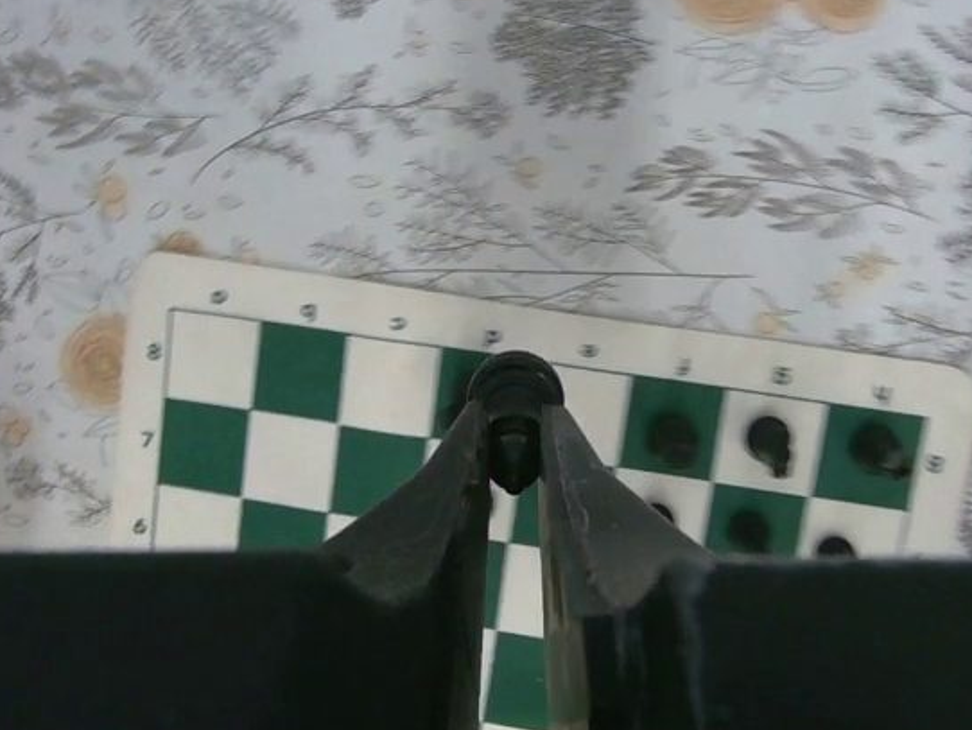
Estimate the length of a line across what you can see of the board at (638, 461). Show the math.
Actual size ≈ 33.3 cm
Opposite edges: (122, 397), (961, 502)
Size in the image = √((961 − 122)² + (502 − 397)²) = 846 px
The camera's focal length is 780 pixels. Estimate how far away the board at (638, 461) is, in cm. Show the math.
Depth = focal length × actual size ÷ size in the image = 780 × 33.3 ÷ 846 = 30.7 cm
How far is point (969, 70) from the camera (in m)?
0.279
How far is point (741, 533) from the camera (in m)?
0.295
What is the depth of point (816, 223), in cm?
28.8
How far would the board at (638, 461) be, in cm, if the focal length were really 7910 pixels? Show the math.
Depth = focal length × actual size ÷ size in the image = 7910 × 33.3 ÷ 846 = 311.4 cm
